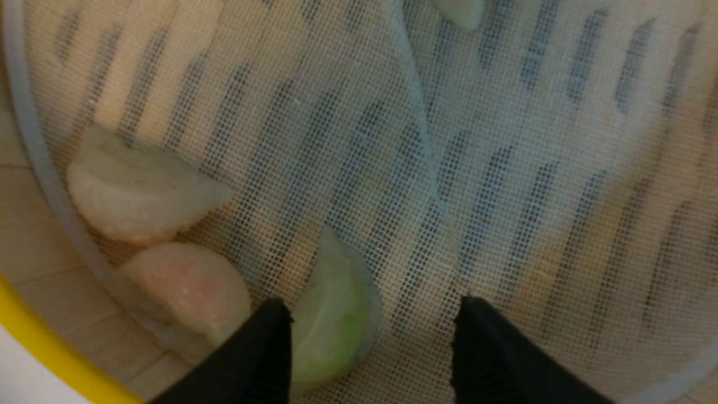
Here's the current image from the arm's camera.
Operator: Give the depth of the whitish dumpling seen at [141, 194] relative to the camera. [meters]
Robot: 0.143
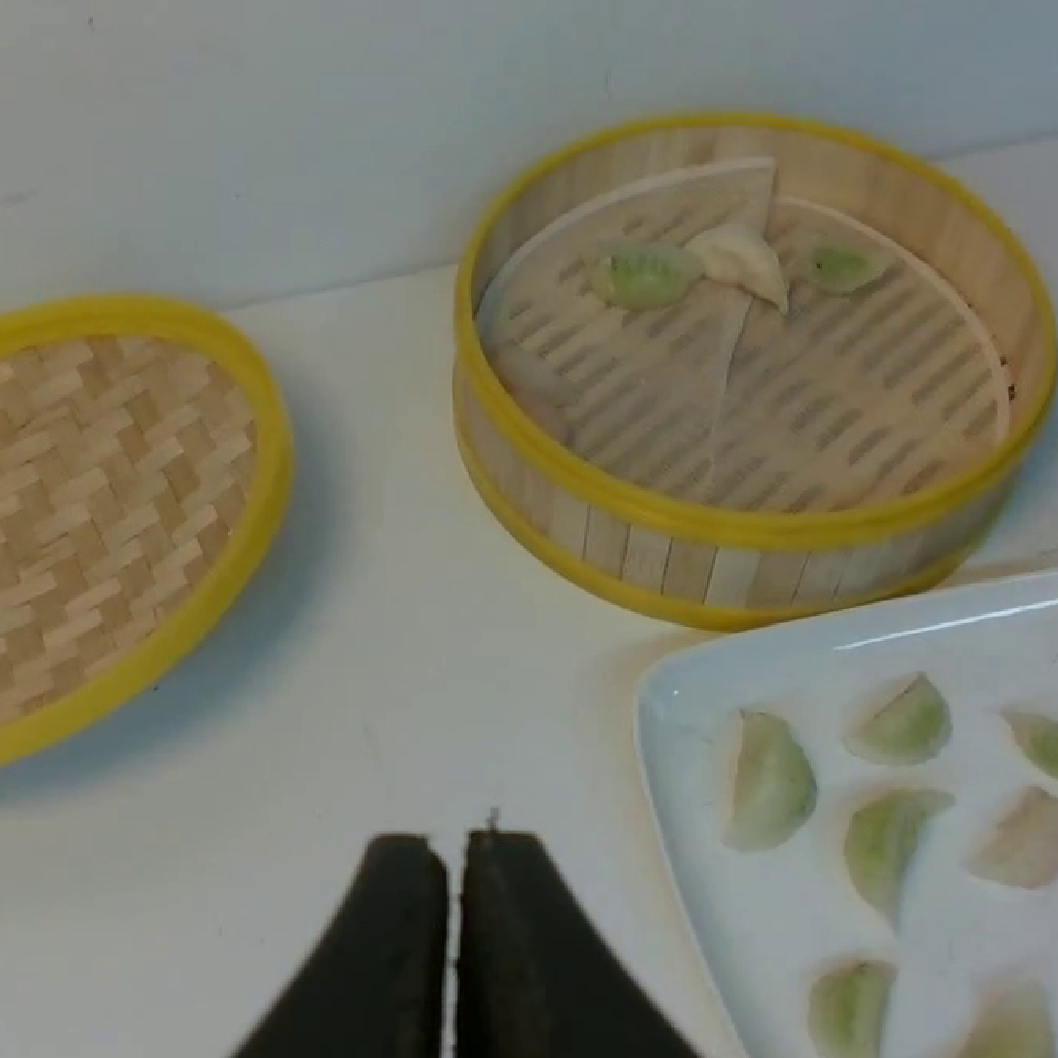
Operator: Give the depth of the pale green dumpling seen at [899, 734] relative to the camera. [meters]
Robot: 0.557
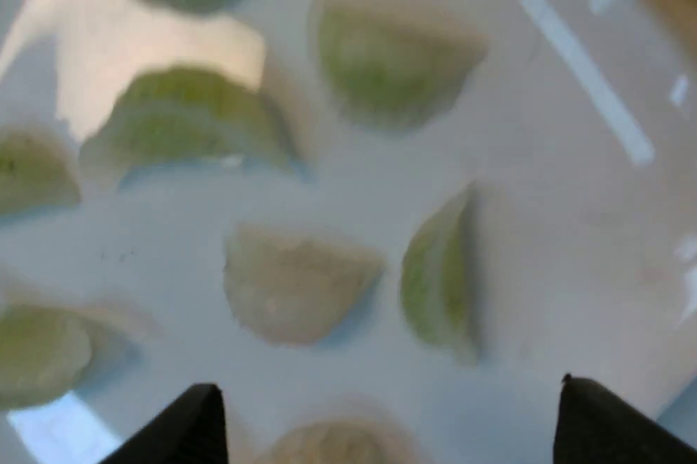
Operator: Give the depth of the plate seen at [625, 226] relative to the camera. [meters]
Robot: 0.173
